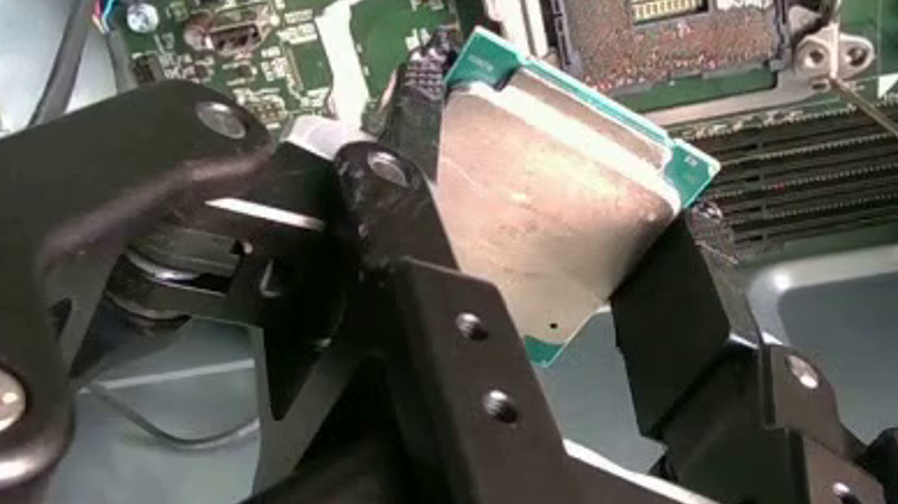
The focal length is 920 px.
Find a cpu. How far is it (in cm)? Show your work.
Position in the image: (563, 195)
Edges: (442, 98), (633, 267)
Apparent size = √((633 - 442)² + (267 - 98)²) = 255 px
Real size ≈ 4.1 cm
Depth = focal length × real size / apparent size = 920 × 4.1 / 255 = 14.8 cm
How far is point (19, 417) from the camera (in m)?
0.063
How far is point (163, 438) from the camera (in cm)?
26.9
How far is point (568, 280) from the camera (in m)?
0.151
